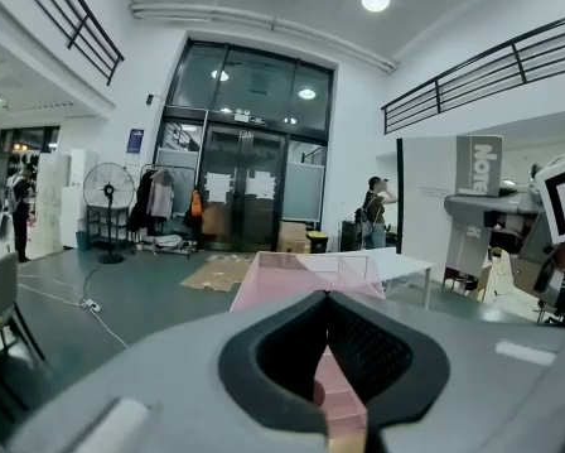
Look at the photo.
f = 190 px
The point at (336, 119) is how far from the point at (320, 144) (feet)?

2.1

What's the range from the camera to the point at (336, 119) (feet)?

11.5

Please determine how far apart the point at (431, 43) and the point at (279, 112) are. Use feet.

11.8

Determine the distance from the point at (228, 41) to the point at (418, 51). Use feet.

13.7

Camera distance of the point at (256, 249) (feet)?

13.0

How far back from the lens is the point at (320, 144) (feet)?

12.6

